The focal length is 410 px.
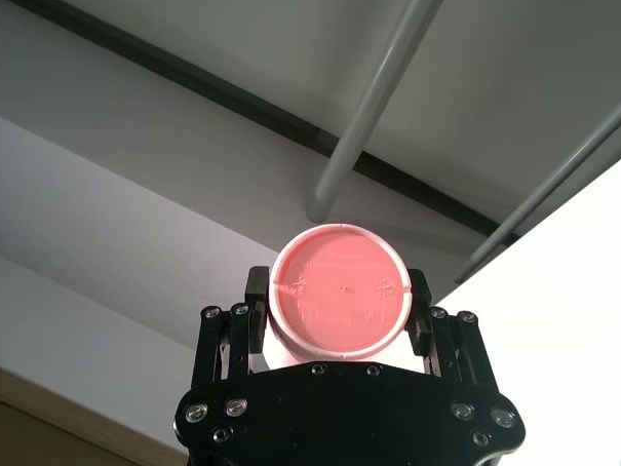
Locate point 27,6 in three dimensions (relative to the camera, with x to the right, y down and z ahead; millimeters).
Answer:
(-749, -598, 1055)

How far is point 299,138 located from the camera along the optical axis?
1.079 metres

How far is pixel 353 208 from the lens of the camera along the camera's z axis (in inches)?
37.10

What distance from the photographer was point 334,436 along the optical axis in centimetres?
10.0

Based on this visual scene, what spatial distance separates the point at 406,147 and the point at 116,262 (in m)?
0.753

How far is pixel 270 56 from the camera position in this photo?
3.060 ft

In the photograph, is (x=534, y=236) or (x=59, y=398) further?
(x=59, y=398)

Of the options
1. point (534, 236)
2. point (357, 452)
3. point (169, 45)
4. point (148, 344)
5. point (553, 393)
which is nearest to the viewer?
point (357, 452)

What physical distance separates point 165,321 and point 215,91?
2.104 ft

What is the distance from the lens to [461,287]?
22.60 inches

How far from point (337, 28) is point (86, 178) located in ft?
1.972

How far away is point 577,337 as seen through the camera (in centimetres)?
33.5

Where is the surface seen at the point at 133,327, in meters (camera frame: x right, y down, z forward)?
(-0.521, 0.280, 1.186)

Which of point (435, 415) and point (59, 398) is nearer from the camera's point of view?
point (435, 415)

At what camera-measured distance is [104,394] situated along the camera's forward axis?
1.067 meters

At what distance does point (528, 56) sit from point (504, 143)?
18.1 cm

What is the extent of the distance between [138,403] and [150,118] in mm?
748

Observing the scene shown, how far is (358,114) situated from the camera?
71.5 cm

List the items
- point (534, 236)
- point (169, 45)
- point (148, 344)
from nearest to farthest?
point (534, 236)
point (169, 45)
point (148, 344)

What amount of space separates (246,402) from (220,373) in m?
0.021

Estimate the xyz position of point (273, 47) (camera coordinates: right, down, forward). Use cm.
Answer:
(-8.4, -42.2, 91.6)

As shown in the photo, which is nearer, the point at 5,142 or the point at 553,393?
the point at 553,393

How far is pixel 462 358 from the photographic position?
136 millimetres
